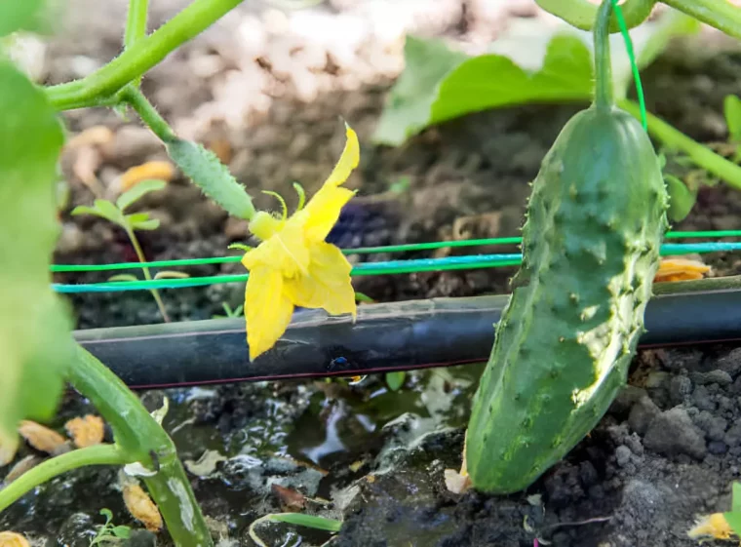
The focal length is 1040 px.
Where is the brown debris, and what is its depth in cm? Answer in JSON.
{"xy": [141, 507], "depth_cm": 30.0}
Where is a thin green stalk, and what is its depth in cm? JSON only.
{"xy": [147, 273], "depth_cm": 35.9}
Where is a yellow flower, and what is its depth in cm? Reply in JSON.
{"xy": [298, 260], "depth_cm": 23.7}
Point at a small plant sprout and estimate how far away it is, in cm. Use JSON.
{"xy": [132, 228], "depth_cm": 36.6}
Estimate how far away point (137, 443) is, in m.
0.255
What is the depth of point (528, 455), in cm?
27.2
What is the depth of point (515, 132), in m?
0.412
